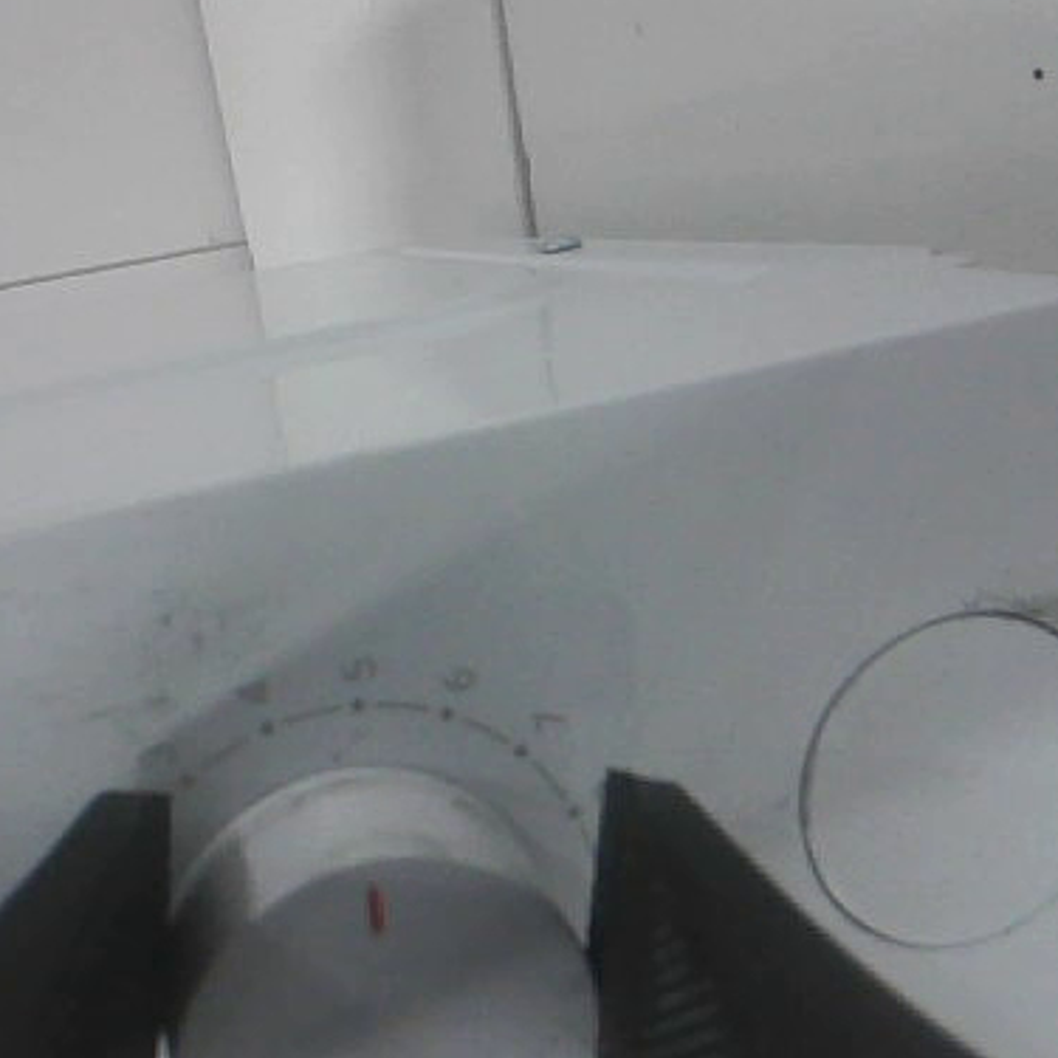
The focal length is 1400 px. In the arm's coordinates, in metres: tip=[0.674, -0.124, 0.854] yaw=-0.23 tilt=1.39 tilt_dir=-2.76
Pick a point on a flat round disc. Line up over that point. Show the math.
Flat round disc: pixel (957, 777)
Going straight down, the gripper lands at: (380, 899)
Error right in the image ≈ -0.004 m
Error up in the image ≈ -0.010 m, ignoring height (the point only appears above the landing spot because of the viewpoint)
Image right, in the arm's axes = (cos(yaw), sin(yaw)) = (cos(-0.23), sin(-0.23)) = (0.974, -0.228)
Image up, in the arm's axes = (-sin(yaw), cos(yaw)) = (0.228, 0.974)
Move = error right · image right + error up · image up = -0.004 · (0.974, -0.228) + (-0.010) · (0.228, 0.974) = (-0.006, -0.009) m
Goal = tip + move = (0.674, -0.124) + (-0.006, -0.009) = (0.668, -0.133) m
Length of the move = √((-0.006)² + (-0.009)²) = 0.011 m
Lined up before moving (within 0.02 m)? 0.011 < 0.02, so yes
